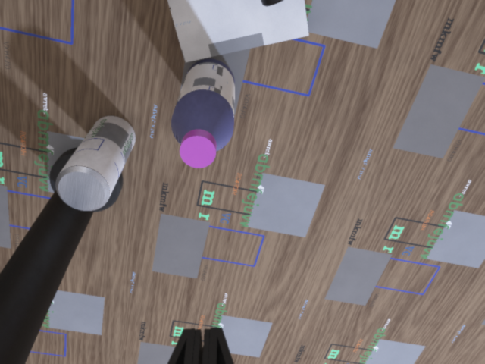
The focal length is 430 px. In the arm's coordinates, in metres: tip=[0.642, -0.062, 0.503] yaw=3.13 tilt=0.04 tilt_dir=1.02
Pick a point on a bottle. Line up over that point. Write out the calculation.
Bottle: pixel (204, 112)
Spot straight below the gripper: (231, 25)
Gap right in the picture: about -0.022 m
Gap up in the picture: about -0.047 m
Picture right, in the arm's axes = (cos(yaw), sin(yaw)) = (cos(3.13), sin(3.13)) = (-1.000, 0.012)
Picture up, in the arm's axes = (-sin(yaw), cos(yaw)) = (-0.012, -1.000)
Move = gap right * picture right + gap up * picture up = -0.022 * (-1.000, 0.012) + (-0.047) * (-0.012, -1.000) = (0.023, 0.047) m
New position = tip + move = (0.642, -0.062) + (0.023, 0.047) = (0.665, -0.015) m
Length of the move = sqrt(0.023^2 + 0.047^2) = 0.052 m
Lined up to begin with (within 0.02 m)? 0.052 >= 0.02, so no
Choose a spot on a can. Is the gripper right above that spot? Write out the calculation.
Can: pixel (96, 164)
Spot straight below the gripper: (231, 25)
Gap right in the picture: about -0.136 m
Gap up in the picture: about -0.109 m
Picture right, in the arm's axes = (cos(yaw), sin(yaw)) = (cos(3.13), sin(3.13)) = (-1.000, 0.012)
Picture up, in the arm's axes = (-sin(yaw), cos(yaw)) = (-0.012, -1.000)
Move = gap right * picture right + gap up * picture up = -0.136 * (-1.000, 0.012) + (-0.109) * (-0.012, -1.000) = (0.137, 0.107) m
New position = tip + move = (0.642, -0.062) + (0.137, 0.107) = (0.779, 0.045) m
Length of the move = sqrt(0.137^2 + 0.107^2) = 0.174 m
Lined up (within 0.02 m)? 0.174 >= 0.02, so no
